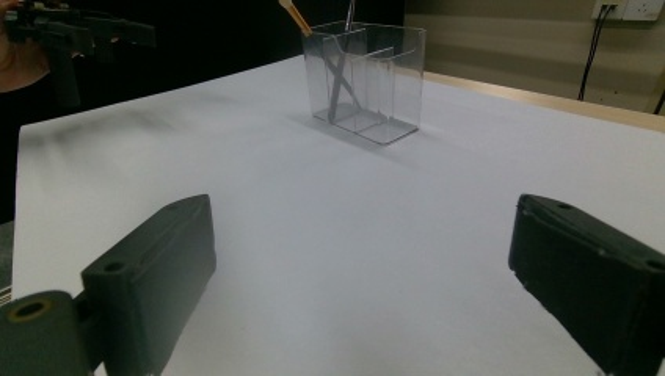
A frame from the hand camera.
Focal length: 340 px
**Question:** What's the z-distance of the spot at <237, 169> from the camera, in mm? Number only.
**Answer:** 329

**Question:** What's the z-distance of the spot at <121, 191> from the camera, in mm? Number only.
**Answer:** 315

**Question:** What's the z-distance of the spot at <430, 281> from the camera, in mm? Number only.
**Answer:** 198

**Question:** What's the z-distance of the spot at <430, 334> from the camera, in mm? Number only.
**Answer:** 170

**Question:** What's the z-distance of the spot at <130, 334> from the camera, in mm? Number only.
**Answer:** 60

**Question:** What's the z-distance of the spot at <199, 207> from the camera, in mm? Number only.
**Answer:** 85

